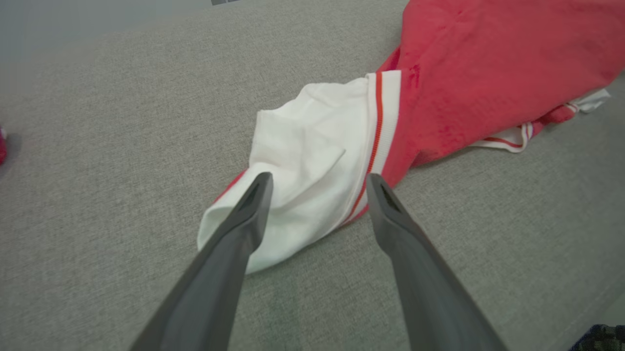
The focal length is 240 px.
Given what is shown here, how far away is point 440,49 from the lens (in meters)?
0.147

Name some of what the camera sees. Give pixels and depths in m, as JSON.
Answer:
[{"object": "sleeve", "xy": [302, 161], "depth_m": 0.116}]

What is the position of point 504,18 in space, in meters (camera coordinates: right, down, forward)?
(0.144, -0.112, 0.171)

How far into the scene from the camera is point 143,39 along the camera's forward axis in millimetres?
256

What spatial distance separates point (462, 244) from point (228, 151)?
0.513 ft

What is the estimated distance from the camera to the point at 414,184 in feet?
0.494

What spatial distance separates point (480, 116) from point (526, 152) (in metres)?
0.058

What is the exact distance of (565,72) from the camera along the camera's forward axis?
0.544 ft

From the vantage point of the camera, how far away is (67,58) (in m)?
0.243

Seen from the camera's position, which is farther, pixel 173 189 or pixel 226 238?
pixel 173 189

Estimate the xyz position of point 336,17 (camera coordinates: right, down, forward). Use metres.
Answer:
(0.027, -0.170, 0.264)

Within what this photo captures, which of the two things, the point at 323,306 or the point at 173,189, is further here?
the point at 173,189

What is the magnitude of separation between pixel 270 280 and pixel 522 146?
192 millimetres

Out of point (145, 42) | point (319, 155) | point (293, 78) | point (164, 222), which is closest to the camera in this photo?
point (319, 155)

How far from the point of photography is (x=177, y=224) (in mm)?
136

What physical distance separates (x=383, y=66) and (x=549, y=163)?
0.463ft

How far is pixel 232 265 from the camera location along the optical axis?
6.8 cm

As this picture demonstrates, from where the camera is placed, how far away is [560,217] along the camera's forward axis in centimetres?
14.7
